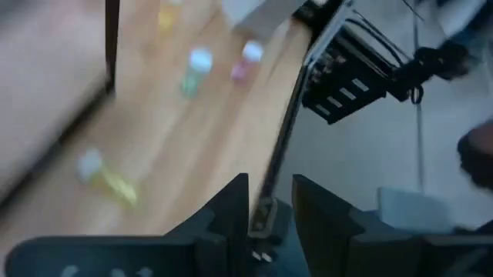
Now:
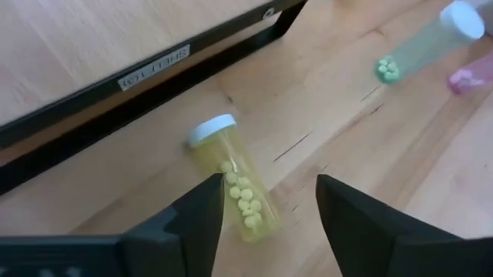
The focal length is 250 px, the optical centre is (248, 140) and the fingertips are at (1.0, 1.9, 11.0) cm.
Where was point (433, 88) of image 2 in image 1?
[222, 83]
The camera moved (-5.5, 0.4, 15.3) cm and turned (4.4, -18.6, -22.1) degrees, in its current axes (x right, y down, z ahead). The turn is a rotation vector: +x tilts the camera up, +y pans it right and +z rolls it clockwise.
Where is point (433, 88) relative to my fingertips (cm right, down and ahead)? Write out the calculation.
In image 1: (222, 83)
Lens distortion: small
Without the rotation = (222, 83) rotated by (-4.4, 18.6, 22.1) degrees = (322, 111)
Parallax in x = 322 − 433 = -111 px
Pixels from centre = 322 − 248 = 74 px
Depth = (focal length × move right − pixels from centre × move ahead) / parallax = (250 × (-5.5) − 74 × 15.3) / (-111) = (-1375 − 1132.2) / (-111) = -2507.2 / (-111) = 22.6 cm
Right of the camera ≈ 16.9 cm
Down from the camera ≈ -4.8 cm
From the fingertips = (right, down, depth) − fingertips = (16.9, -4.8, 22.6) − (1.0, 1.9, 11.0) = (15.9, -6.7, 11.6) cm
Between the fingers? no
